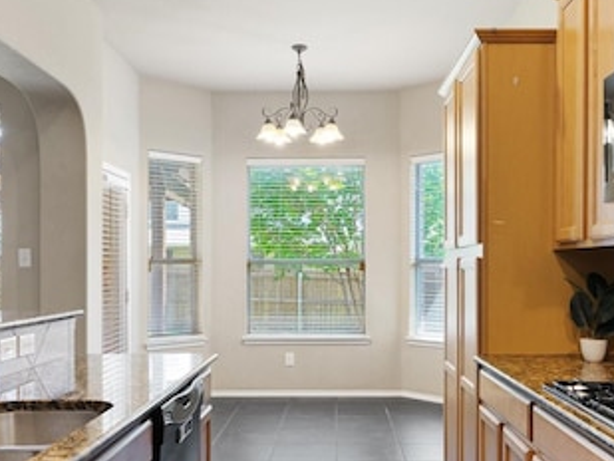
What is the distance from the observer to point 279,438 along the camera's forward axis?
4755 mm

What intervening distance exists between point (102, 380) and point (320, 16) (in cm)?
290

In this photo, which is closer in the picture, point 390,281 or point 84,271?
point 84,271

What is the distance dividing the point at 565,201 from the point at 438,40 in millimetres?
2514

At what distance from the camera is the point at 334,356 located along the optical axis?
20.3 feet

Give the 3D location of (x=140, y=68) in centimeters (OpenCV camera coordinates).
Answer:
(-138, -134, 560)

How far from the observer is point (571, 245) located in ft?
8.63

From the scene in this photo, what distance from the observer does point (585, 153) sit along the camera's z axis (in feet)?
7.95

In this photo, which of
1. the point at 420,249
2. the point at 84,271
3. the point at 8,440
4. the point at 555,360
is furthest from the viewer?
the point at 420,249

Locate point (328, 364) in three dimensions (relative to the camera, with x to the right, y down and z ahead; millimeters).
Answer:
(216, 1279, 6185)

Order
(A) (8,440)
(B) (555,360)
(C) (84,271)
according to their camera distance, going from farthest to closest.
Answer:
(C) (84,271), (B) (555,360), (A) (8,440)

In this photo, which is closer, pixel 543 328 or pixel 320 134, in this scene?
pixel 543 328

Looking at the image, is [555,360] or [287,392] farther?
[287,392]

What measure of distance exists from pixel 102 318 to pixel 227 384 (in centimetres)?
187

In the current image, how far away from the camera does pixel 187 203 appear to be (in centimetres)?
619

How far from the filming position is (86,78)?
414cm

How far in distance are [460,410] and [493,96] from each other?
1524mm

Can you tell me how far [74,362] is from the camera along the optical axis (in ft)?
9.37

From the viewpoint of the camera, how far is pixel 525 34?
9.21ft

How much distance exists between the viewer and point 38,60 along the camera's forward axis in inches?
137

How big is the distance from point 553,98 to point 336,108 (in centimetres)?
355

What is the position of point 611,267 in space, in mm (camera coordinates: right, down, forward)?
(1333, 162, 2807)

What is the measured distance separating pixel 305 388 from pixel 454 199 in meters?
3.32
